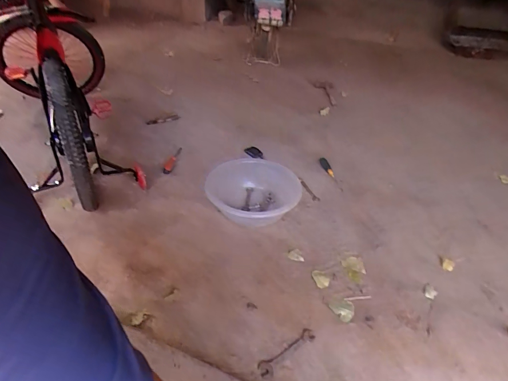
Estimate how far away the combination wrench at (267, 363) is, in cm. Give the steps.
Edges: (259, 374), (313, 334)
Real span across the line of sight ≈ 17.5 cm
Apparent span = √((313 - 259)² + (374 - 334)²) = 67 px
Focal length ≈ 340 px
Distance from the camera = focal length · real span / apparent span = 340 · 17.5 / 67 = 88.8 cm
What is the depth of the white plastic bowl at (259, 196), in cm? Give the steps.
Edges: (204, 189), (303, 189)
Real span across the line of sight ≈ 38.8 cm
Apparent span = 303 - 204 = 99 px
Distance from the camera = focal length · real span / apparent span = 340 · 38.8 / 99 = 133.3 cm
